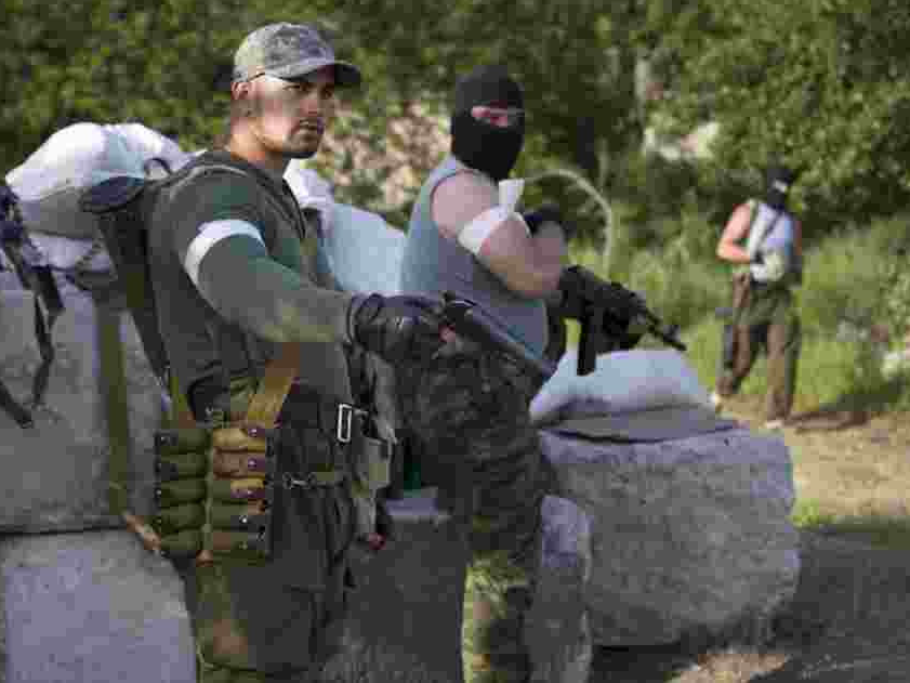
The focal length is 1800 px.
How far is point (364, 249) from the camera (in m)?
5.36
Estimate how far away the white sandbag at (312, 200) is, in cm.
543.8
